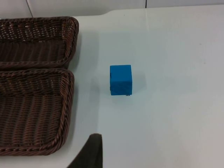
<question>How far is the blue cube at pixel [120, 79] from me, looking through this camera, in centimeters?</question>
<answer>The blue cube at pixel [120, 79] has a depth from the camera of 45.3 centimeters.</answer>
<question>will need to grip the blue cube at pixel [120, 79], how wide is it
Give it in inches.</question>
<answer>The width across the blue cube at pixel [120, 79] works out to 1.8 inches.</answer>
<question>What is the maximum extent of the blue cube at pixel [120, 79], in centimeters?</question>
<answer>In real life, the blue cube at pixel [120, 79] is about 6.7 centimeters long.</answer>
